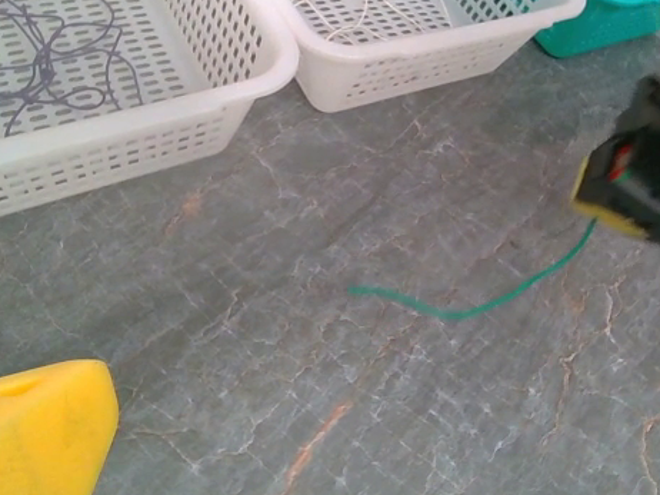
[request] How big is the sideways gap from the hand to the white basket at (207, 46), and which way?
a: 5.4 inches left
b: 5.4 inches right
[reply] a
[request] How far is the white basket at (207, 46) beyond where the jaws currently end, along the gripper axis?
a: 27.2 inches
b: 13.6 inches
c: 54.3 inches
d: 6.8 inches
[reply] b
